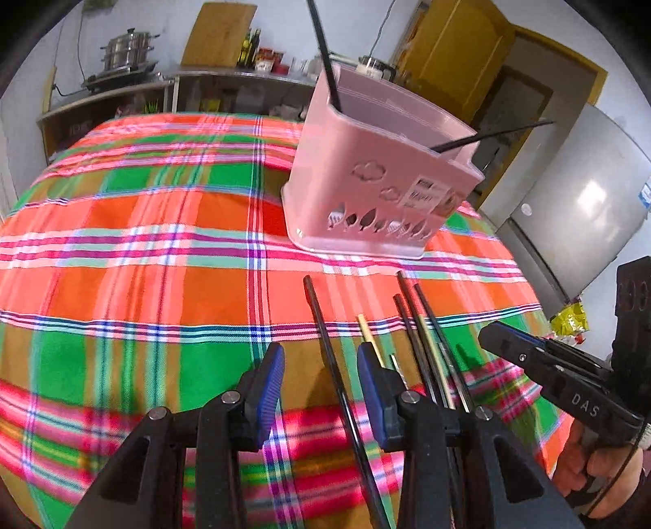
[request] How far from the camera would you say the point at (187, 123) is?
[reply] It's roughly 0.318 m from the lens.
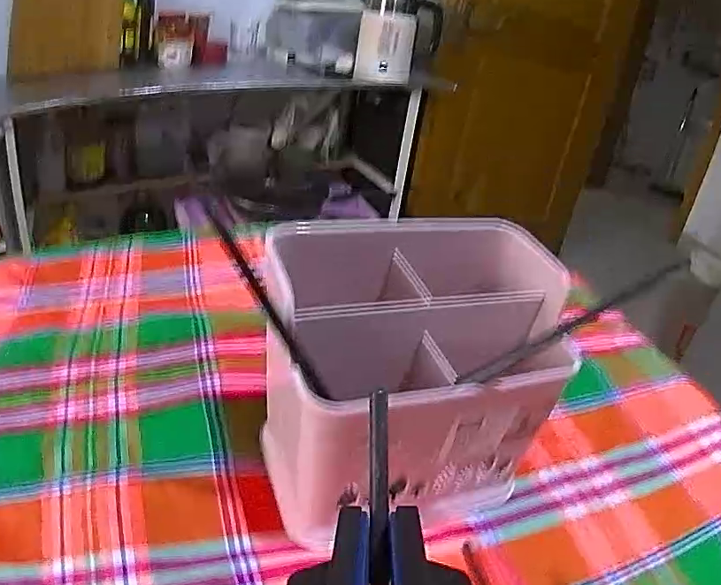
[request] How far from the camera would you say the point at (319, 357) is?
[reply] It's roughly 0.253 m from the lens.
